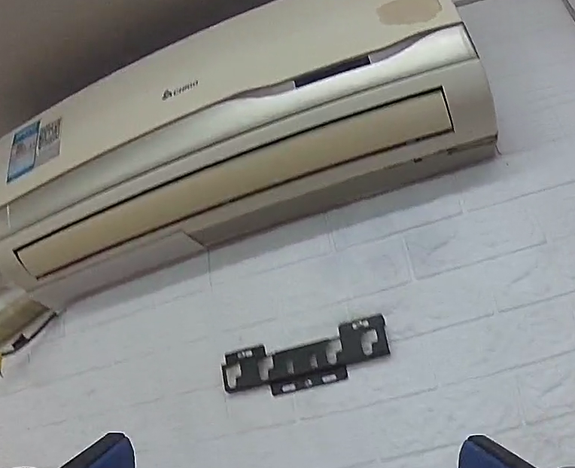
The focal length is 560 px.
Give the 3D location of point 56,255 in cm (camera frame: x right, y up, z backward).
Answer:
(-37.4, -2.8, -84.9)

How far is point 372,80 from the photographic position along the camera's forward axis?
2.272 ft

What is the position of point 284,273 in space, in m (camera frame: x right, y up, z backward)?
(-0.005, -0.060, -0.837)

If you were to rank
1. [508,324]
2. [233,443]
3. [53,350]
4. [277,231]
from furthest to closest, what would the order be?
[53,350] → [277,231] → [233,443] → [508,324]

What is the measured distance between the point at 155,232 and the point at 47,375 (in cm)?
36.7

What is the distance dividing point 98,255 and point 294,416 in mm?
399

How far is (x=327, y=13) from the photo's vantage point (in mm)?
760

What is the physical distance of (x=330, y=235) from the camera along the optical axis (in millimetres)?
832

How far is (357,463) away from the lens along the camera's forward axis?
69.2 centimetres

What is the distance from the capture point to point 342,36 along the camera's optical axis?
0.731 meters

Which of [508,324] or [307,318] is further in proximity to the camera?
[307,318]

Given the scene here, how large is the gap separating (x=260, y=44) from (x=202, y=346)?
461mm

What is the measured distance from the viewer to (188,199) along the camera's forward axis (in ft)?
2.591

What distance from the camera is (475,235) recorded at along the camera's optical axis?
2.467ft

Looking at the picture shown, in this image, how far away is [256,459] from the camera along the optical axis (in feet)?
2.446

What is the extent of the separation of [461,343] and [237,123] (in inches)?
16.36

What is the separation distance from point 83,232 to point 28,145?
21.1cm

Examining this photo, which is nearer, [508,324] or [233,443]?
[508,324]

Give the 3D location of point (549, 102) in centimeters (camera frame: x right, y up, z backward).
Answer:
(40.3, 21.4, -78.5)

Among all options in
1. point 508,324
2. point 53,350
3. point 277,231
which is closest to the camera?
point 508,324

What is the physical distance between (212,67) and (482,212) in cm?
44.0

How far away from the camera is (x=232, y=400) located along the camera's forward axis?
2.600 ft

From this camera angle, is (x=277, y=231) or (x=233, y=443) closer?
(x=233, y=443)
